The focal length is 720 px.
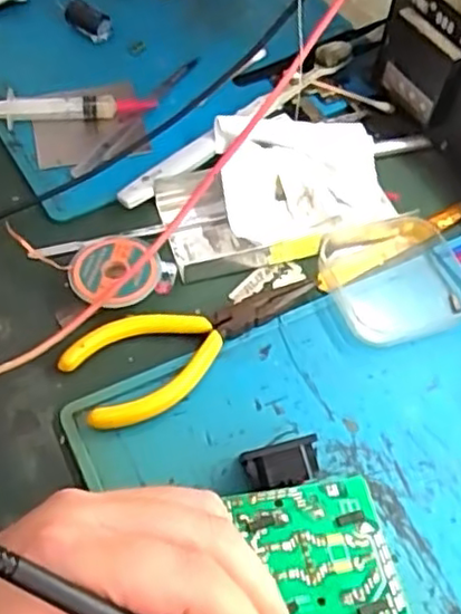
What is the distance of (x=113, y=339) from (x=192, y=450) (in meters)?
0.067

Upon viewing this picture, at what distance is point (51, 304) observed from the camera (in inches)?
13.98

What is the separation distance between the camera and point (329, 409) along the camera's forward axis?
33.3 cm

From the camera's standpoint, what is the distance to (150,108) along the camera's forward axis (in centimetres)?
43.3

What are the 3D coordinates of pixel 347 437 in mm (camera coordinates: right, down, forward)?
(50, 56, 326)

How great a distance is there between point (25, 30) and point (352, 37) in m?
0.221

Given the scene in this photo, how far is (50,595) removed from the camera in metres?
0.205

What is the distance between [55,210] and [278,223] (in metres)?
0.123

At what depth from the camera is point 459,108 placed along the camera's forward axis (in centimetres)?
39.2

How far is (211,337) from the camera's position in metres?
0.339

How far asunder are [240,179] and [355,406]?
13.7 cm

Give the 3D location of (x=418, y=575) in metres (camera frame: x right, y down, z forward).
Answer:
(0.071, 0.103, 0.295)

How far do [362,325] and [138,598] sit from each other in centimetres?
18.5

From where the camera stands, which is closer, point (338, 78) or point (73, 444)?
point (73, 444)

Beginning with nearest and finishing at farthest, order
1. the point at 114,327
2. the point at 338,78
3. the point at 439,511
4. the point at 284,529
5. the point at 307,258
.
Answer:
the point at 284,529
the point at 439,511
the point at 114,327
the point at 307,258
the point at 338,78

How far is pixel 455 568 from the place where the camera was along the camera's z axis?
0.298 metres

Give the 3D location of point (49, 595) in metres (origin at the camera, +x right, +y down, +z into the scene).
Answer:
(-0.052, 0.082, 0.205)

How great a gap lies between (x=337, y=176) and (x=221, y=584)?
0.248m

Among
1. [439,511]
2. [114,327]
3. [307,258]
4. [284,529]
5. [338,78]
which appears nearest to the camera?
[284,529]

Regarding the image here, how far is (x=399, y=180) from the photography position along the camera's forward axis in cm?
42.1

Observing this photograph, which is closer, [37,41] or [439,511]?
[439,511]

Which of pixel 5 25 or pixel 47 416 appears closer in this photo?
pixel 47 416

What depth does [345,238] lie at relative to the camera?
378 millimetres
